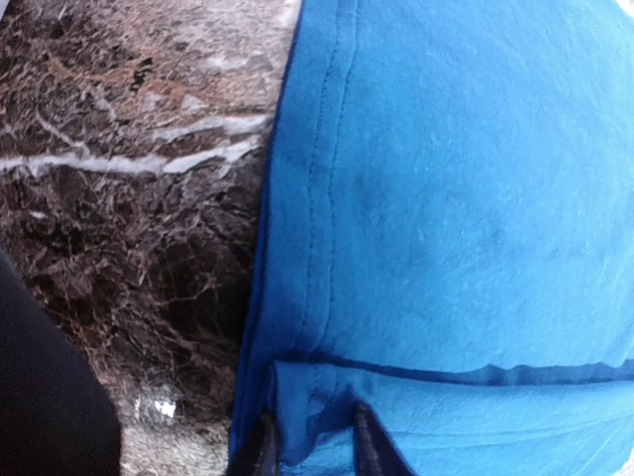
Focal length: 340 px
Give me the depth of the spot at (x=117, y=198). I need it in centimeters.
8.6 centimetres
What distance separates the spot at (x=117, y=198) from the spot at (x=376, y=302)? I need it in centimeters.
8.2 centimetres
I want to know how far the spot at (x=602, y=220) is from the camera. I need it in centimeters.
12.1 centimetres
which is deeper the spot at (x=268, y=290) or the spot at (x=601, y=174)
The spot at (x=601, y=174)
